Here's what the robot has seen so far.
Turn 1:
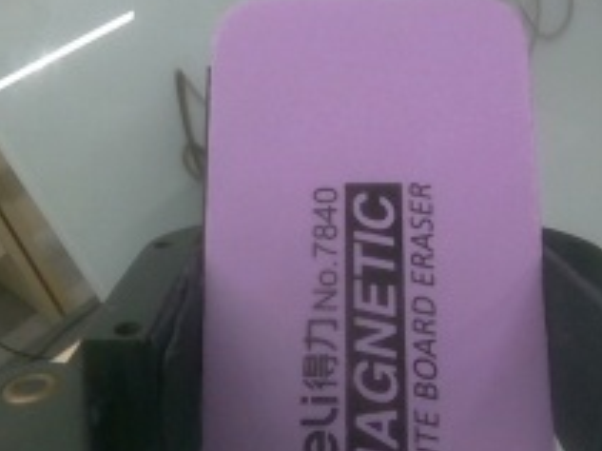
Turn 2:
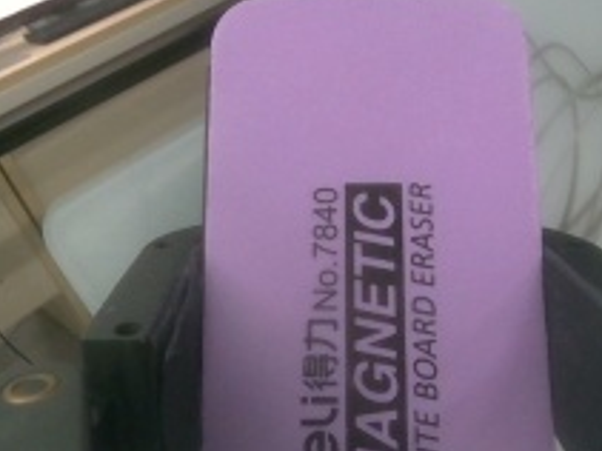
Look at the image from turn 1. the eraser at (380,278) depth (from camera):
8.8 cm.
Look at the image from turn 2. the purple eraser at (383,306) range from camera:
8.7 cm.
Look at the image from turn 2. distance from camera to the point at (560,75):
18.6 cm.
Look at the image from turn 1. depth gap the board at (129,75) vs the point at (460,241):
4.9 cm.
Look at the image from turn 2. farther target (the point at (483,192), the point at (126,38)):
The point at (126,38).
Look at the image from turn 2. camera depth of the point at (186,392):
7.9 cm.
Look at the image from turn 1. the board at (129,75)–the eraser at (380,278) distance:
8.1 cm.
